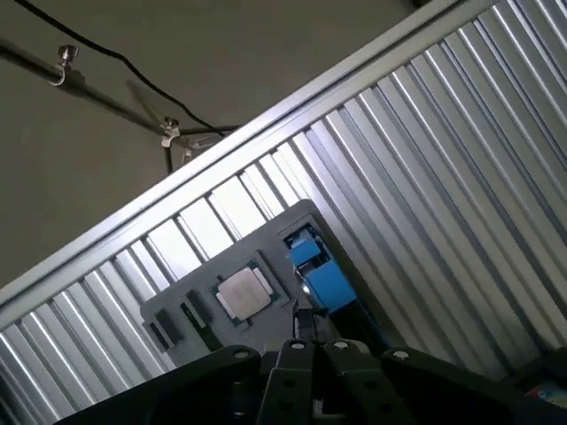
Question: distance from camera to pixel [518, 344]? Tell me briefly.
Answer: The range from the camera to pixel [518, 344] is 35.1 centimeters.

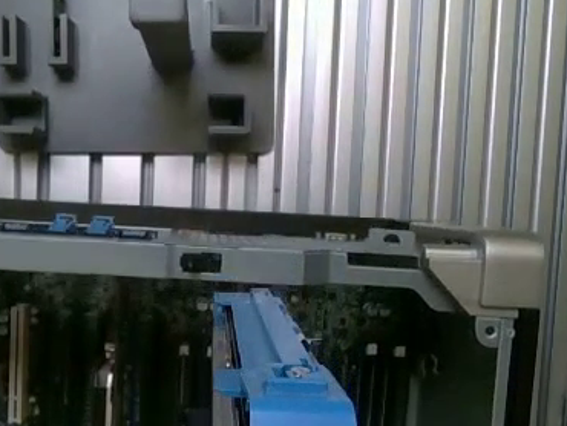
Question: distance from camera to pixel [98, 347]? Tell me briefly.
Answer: The range from the camera to pixel [98, 347] is 42.7 centimeters.

